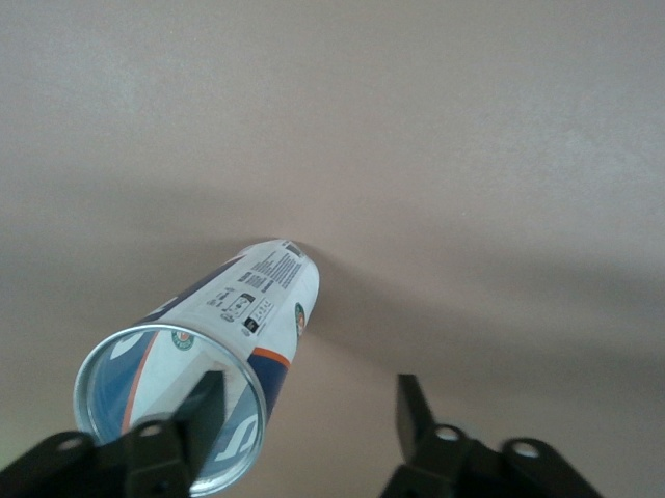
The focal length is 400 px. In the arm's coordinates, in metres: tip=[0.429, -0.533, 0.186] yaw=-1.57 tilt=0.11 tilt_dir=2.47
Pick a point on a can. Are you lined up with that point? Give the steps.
Can: at (239, 321)
Going straight down, the gripper lands at: (339, 286)
Offset right in the picture ≈ -0.032 m
Offset up in the picture ≈ 0.032 m (as if seen from straight overhead; perspective puts the point's pixel below the landing spot)
Picture right, in the arm's axes = (cos(yaw), sin(yaw)) = (cos(-1.57), sin(-1.57)) = (0.001, -1.000)
Picture up, in the arm's axes = (-sin(yaw), cos(yaw)) = (1.000, 0.001)
Move = offset right · picture right + offset up · picture up = -0.032 · (0.001, -1.000) + 0.032 · (1.000, 0.001) = (0.032, 0.032) m
New position = tip + move = (0.429, -0.533) + (0.032, 0.032) = (0.461, -0.501) m
Length of the move = √(0.032² + 0.032²) = 0.045 m
Lined up (within 0.02 m)? 0.045 ≥ 0.02, so no
